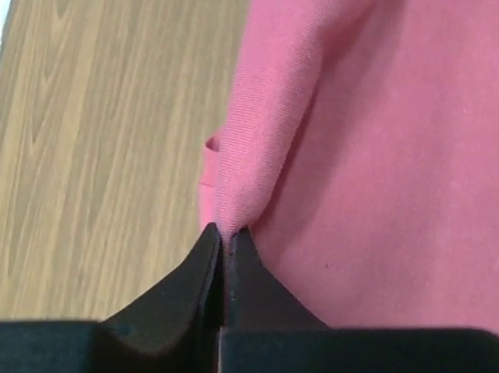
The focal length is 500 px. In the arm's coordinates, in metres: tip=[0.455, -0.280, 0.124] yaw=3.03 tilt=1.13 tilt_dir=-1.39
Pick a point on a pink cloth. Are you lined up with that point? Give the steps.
Pink cloth: pixel (434, 160)
Going straight down, the gripper lands at: (350, 244)
Offset right in the image ≈ 0.044 m
Offset up in the image ≈ 0.031 m
Image right, in the arm's axes = (cos(yaw), sin(yaw)) = (cos(3.03), sin(3.03)) = (-0.994, 0.111)
Image up, in the arm's axes = (-sin(yaw), cos(yaw)) = (-0.111, -0.994)
Move = offset right · image right + offset up · image up = 0.044 · (-0.994, 0.111) + 0.031 · (-0.111, -0.994) = (-0.047, -0.026) m
Goal = tip + move = (0.455, -0.280) + (-0.047, -0.026) = (0.408, -0.306) m
Distance to move = √((-0.047)² + (-0.026)²) = 0.054 m
Lined up (within 0.02 m)? 0.054 ≥ 0.02, so no
